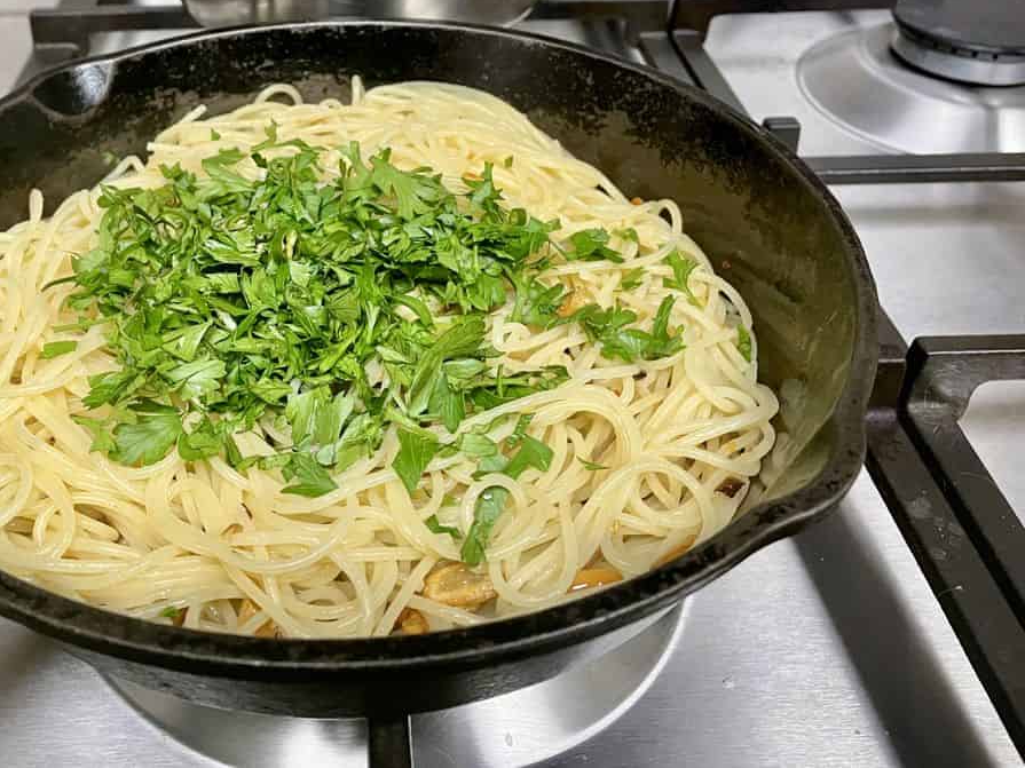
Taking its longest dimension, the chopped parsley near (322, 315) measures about 17 centimeters.
